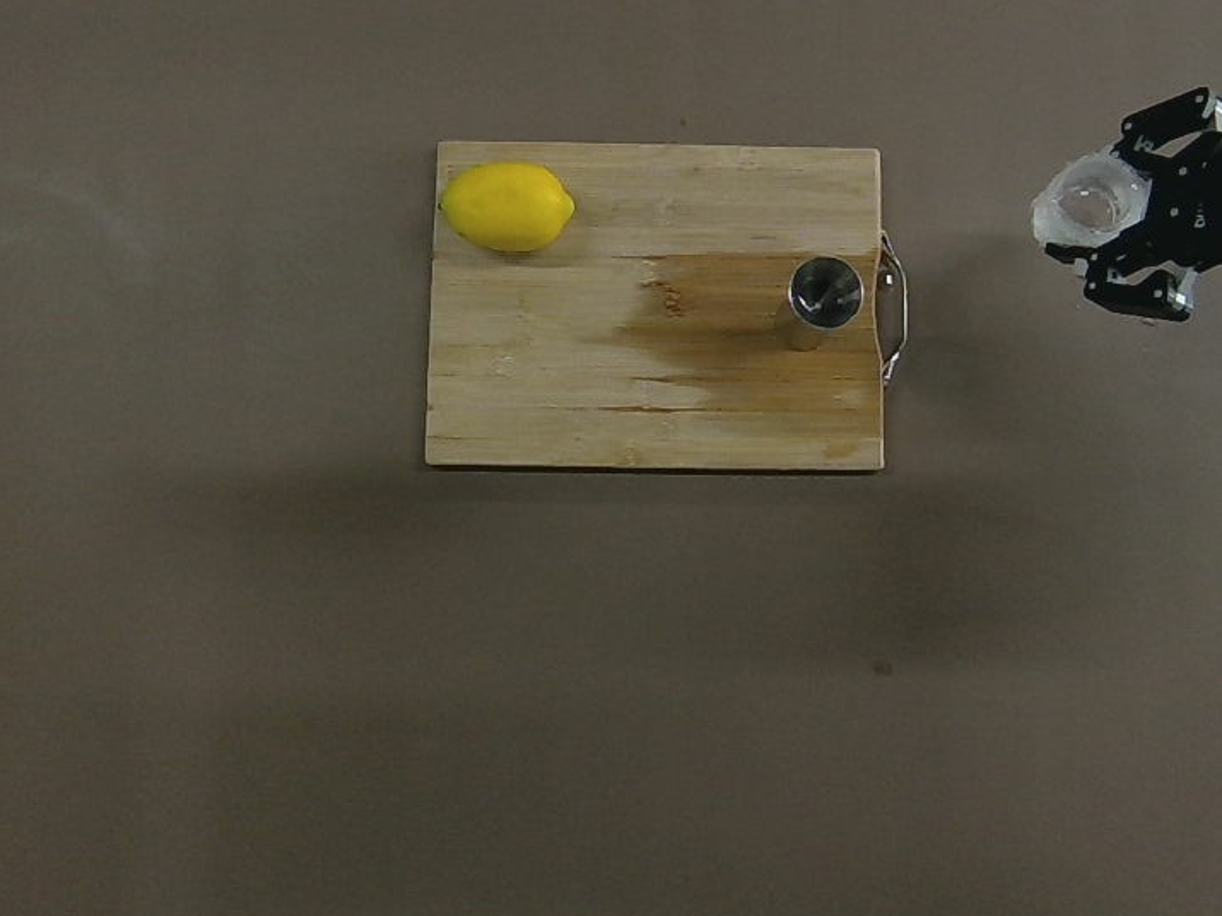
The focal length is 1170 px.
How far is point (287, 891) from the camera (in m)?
0.821
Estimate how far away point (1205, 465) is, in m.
0.872
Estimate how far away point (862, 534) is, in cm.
86.0
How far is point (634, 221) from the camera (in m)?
0.875
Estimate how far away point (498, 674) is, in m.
0.849
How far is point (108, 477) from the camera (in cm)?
85.4
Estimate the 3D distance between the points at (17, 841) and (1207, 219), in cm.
87.6
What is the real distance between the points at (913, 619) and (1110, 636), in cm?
14.4
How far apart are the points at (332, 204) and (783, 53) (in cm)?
36.8
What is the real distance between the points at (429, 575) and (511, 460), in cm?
10.2
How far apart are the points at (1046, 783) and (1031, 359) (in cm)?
30.8
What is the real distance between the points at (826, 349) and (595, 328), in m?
0.171
